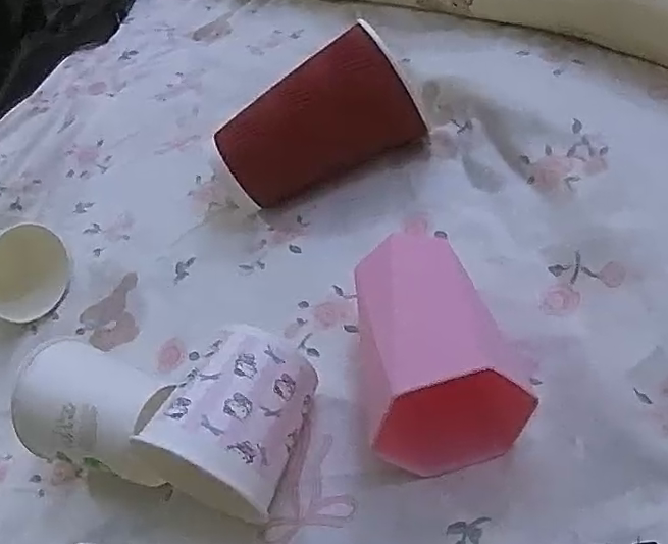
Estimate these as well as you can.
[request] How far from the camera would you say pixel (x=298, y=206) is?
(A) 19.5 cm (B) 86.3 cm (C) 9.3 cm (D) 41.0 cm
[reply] D
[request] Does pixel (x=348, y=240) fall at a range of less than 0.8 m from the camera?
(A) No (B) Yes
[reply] B
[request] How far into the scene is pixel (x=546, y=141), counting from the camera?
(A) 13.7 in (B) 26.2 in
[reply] A
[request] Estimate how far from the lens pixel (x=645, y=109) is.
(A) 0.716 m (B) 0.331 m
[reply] B
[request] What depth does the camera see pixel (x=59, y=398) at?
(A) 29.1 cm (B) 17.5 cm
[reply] A
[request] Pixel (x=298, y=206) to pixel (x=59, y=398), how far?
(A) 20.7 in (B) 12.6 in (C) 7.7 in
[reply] C
